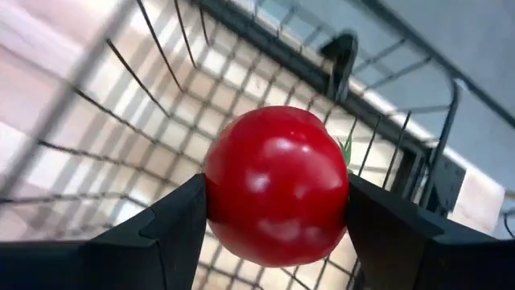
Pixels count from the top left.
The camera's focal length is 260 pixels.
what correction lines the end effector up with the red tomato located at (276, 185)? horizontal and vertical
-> left: 0.3 cm; up: 1.1 cm
